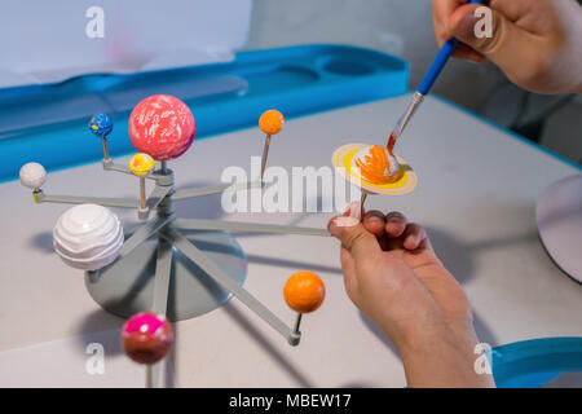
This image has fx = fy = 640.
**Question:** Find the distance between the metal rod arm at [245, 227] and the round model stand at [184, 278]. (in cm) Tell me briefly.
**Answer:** Close to 5.5 cm.

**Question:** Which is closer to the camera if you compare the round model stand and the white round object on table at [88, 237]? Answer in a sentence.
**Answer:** The white round object on table is closest.

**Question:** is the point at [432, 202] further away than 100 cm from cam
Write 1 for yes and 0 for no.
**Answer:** 0

